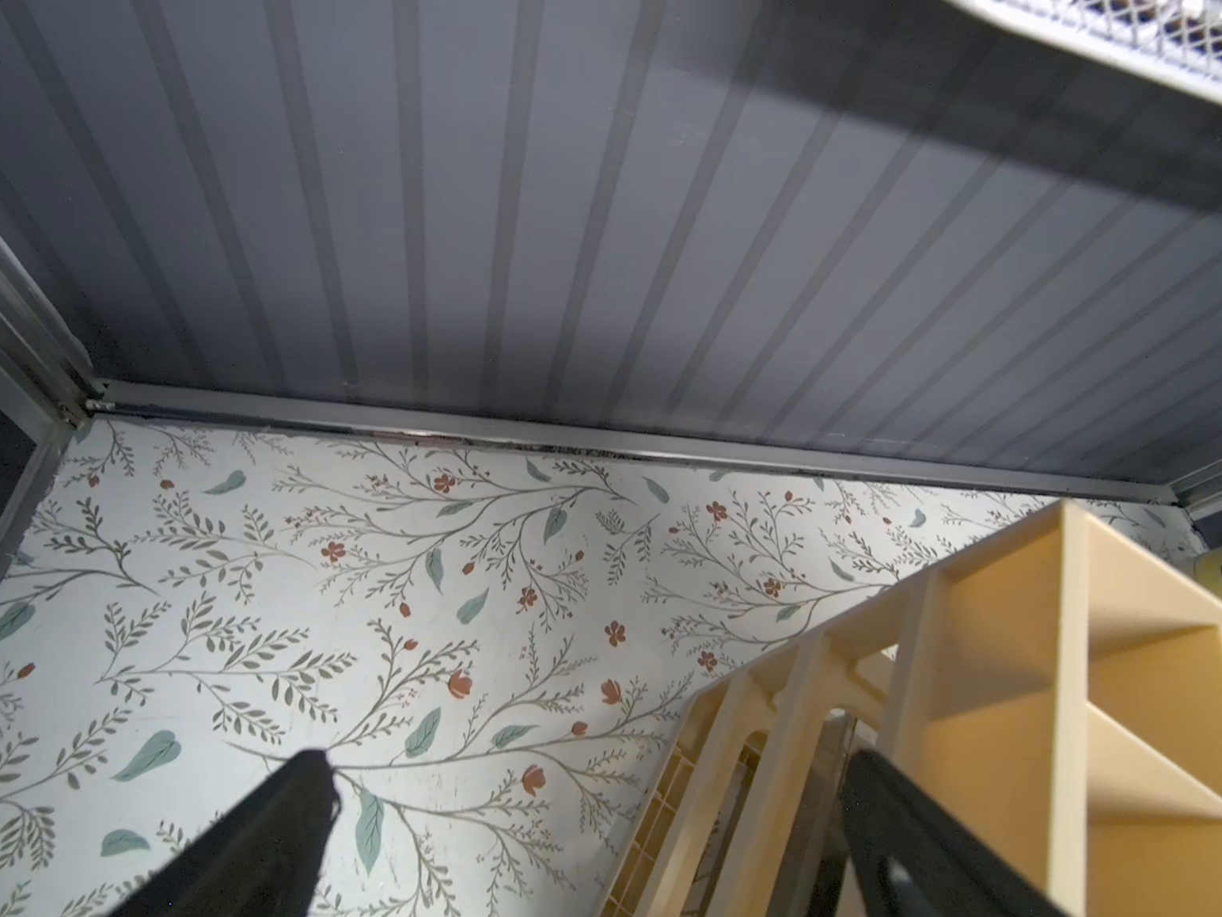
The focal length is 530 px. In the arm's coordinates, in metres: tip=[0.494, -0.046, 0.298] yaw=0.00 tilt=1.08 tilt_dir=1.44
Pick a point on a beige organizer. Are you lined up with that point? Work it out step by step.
Beige organizer: at (1058, 740)
Where the gripper would land if it went straight down: (474, 835)
Gap right in the picture ≈ 0.111 m
Gap up in the picture ≈ 0.008 m
Picture right, in the arm's axes = (cos(yaw), sin(yaw)) = (cos(0.00), sin(0.00)) = (1.000, 0.000)
Picture up, in the arm's axes = (-sin(yaw), cos(yaw)) = (0.000, 1.000)
Move = gap right × picture right + gap up × picture up = 0.111 × (1.000, 0.000) + 0.008 × (0.000, 1.000) = (0.111, 0.008) m
New position = tip + move = (0.494, -0.046) + (0.111, 0.008) = (0.605, -0.038) m
Distance to move = √(0.111² + 0.008²) = 0.111 m
Lined up (within 0.02 m)? 0.111 ≥ 0.02, so no
